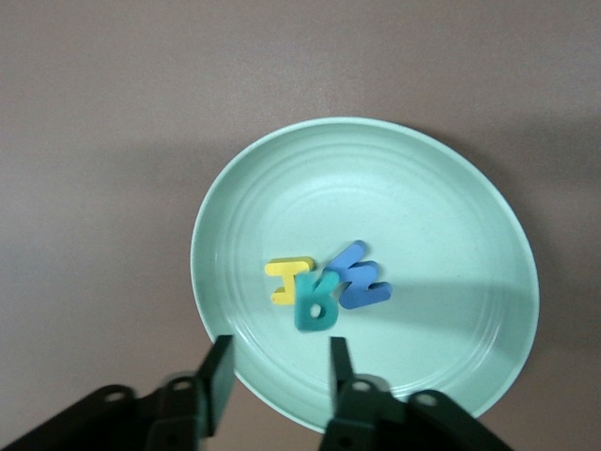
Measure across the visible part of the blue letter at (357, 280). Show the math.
Actual size ~ 3.6 cm
Opposite edges: (341, 253), (371, 304)
Size in pixels = sqrt((371 - 341)**2 + (304 - 253)**2) = 59 px
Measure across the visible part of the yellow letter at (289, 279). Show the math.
Actual size ~ 3.1 cm
Opposite edges: (288, 258), (292, 304)
Size in pixels = sqrt((292 - 288)**2 + (304 - 258)**2) = 46 px
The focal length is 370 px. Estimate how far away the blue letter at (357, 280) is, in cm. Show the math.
Distance = focal length * actual size / size in pixels = 370 * 3.6 / 59 = 22.6 cm
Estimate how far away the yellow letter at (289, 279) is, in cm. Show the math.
Distance = focal length * actual size / size in pixels = 370 * 3.1 / 46 = 24.9 cm
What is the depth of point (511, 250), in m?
0.176
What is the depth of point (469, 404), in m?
0.200
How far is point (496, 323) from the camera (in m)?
0.194
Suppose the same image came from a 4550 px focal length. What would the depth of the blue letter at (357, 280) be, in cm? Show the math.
Distance = focal length * actual size / size in pixels = 4550 * 3.6 / 59 = 277.6 cm
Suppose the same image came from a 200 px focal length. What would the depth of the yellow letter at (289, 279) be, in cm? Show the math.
Distance = focal length * actual size / size in pixels = 200 * 3.1 / 46 = 13.5 cm
